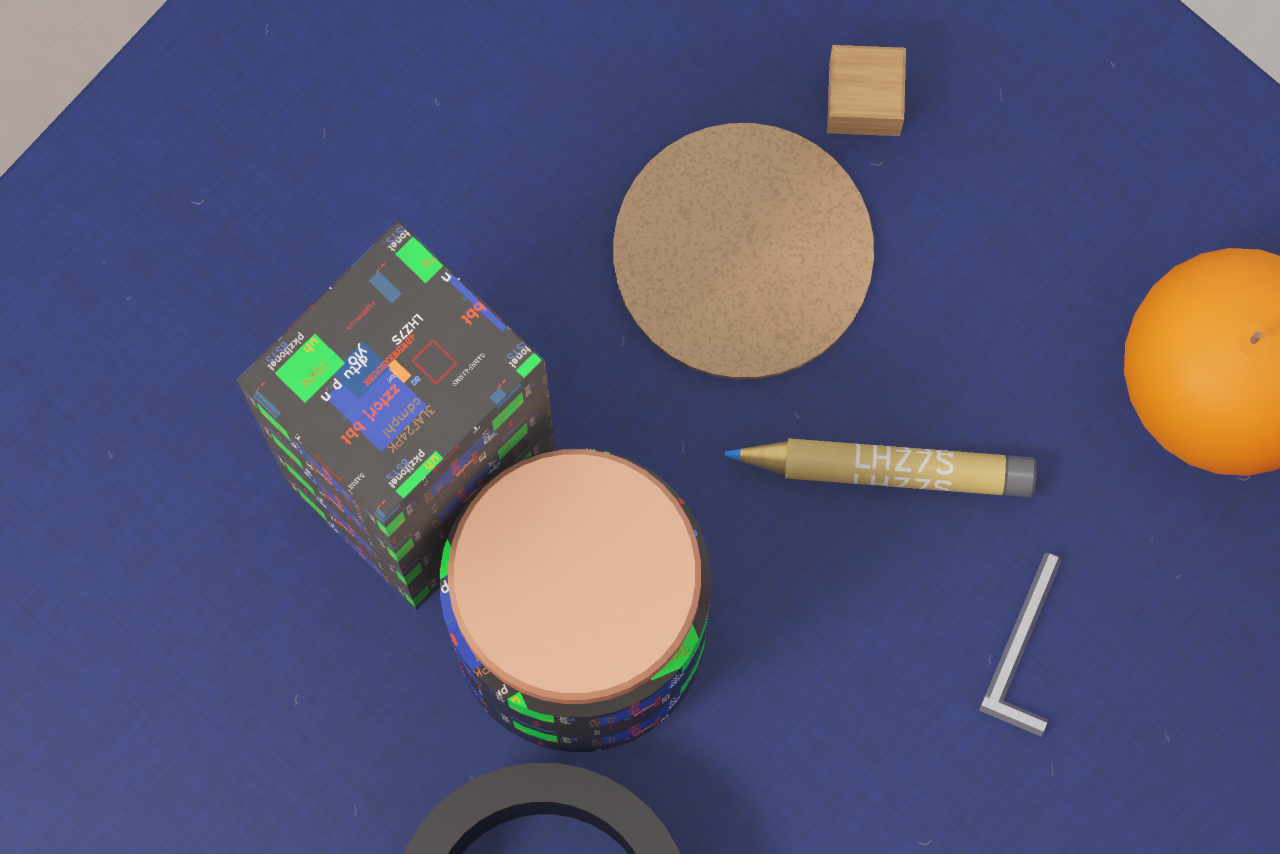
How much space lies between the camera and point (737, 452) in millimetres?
1510

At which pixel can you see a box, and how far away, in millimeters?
(398, 406), 1321 millimeters

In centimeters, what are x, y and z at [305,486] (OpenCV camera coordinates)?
(-11.5, 2.0, 145.5)

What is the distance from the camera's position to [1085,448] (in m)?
1.520

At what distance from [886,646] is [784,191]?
169 mm

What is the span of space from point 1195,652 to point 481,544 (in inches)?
11.17

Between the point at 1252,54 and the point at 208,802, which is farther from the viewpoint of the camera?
the point at 1252,54

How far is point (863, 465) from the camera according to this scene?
1.504 m

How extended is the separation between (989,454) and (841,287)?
3.20 inches

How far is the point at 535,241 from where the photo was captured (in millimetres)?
1534

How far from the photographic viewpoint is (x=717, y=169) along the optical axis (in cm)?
153.4

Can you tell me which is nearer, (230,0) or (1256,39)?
(230,0)

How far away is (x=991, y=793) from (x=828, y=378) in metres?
0.160

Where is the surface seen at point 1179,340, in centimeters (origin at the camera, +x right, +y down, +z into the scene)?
(18.6, -3.0, 145.8)

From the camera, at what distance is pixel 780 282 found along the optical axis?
152.7cm

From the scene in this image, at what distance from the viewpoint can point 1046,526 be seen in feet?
4.970

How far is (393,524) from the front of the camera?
1.333 metres

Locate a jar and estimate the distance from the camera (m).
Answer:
(577, 598), 1.375 m

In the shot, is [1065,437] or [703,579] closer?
[703,579]
